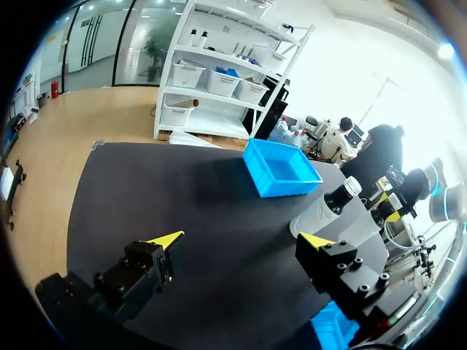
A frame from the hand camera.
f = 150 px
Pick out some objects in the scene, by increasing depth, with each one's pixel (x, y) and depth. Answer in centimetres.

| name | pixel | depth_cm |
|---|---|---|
| white bottle | [327, 208] | 27.7 |
| blue plastic bin | [276, 169] | 51.0 |
| white storage bin | [184, 75] | 105.0 |
| white metal shelf | [232, 59] | 106.3 |
| white storage bin | [270, 60] | 113.4 |
| white storage bin | [217, 83] | 118.4 |
| white metal shelf | [200, 92] | 118.7 |
| white storage bin | [170, 115] | 128.5 |
| white storage bin | [249, 91] | 132.4 |
| white metal shelf | [200, 121] | 161.3 |
| computer monitor | [354, 138] | 208.5 |

